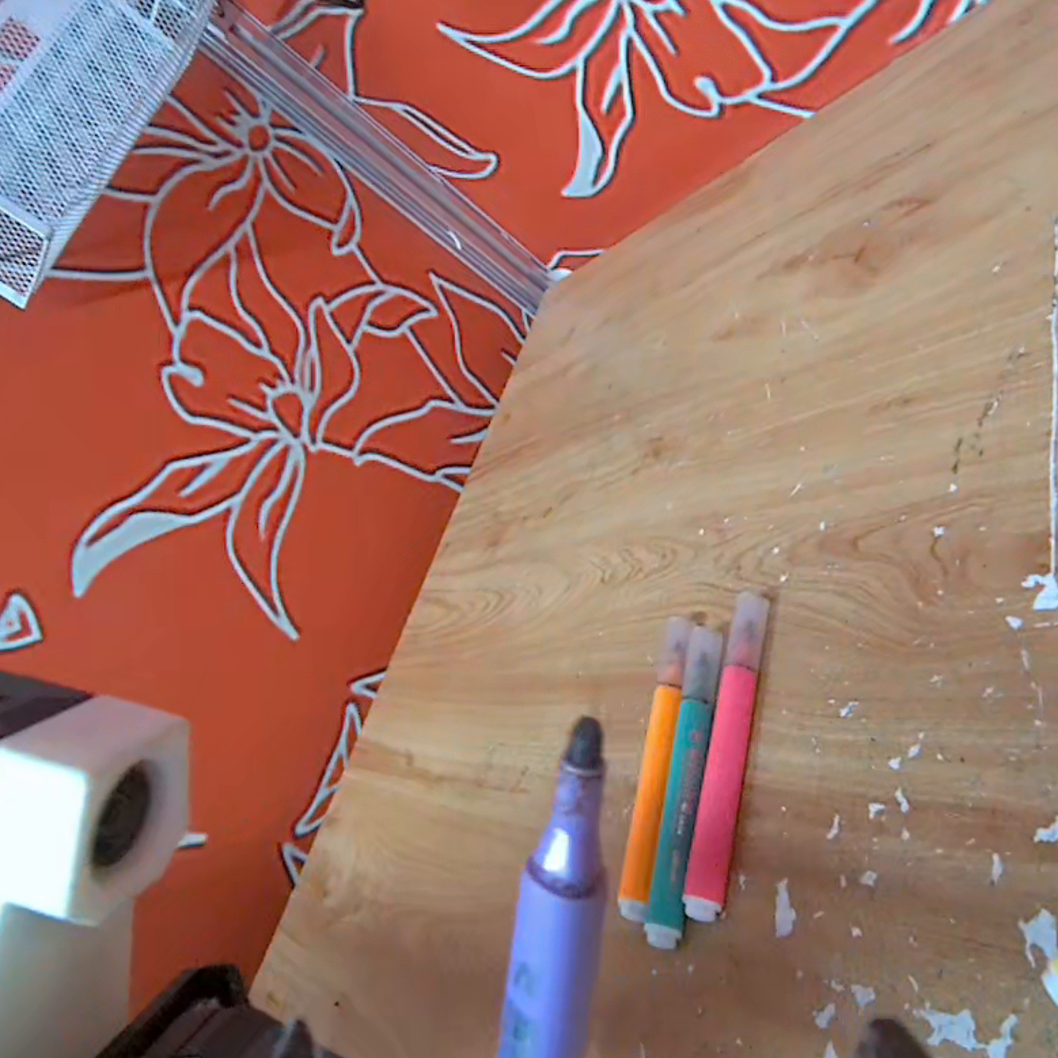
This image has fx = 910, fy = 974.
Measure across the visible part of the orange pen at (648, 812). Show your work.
Physical span ≈ 13.3 cm
Edges: (629, 919), (683, 618)
Span in the image = √((683 − 629)² + (919 − 618)²) = 306 px
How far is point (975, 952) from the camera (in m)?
0.28
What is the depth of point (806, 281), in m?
0.53
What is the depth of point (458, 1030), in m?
0.46
